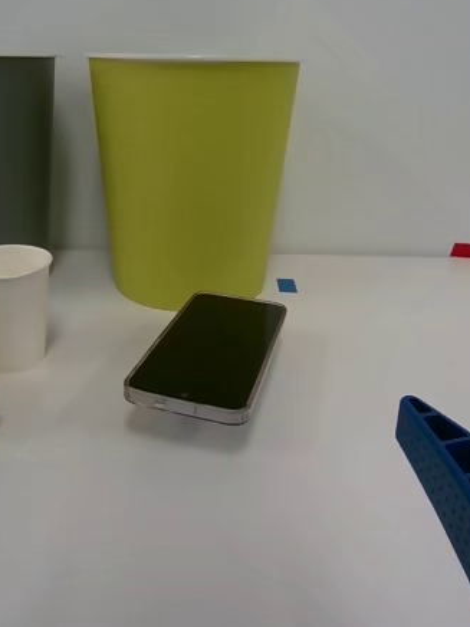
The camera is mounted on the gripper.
Say the depth of the spot at pixel <318, 368>. (in centimeters) -> 46.1 cm
So is the spot at pixel <440, 95> further from the camera than 30 cm, would you say? -> yes
Would you say the spot at pixel <154, 16> sits under 20 cm away from the camera? -> no
Work out how far the spot at pixel <380, 340> is from the camera's viewpoint. (in centimeters) -> 51.1 cm
How far is the spot at pixel <161, 273> from where the picture was taken, in centimeters? -> 52.5 cm
the depth at the spot at pixel <190, 207>, in centimeters? -> 48.9 cm
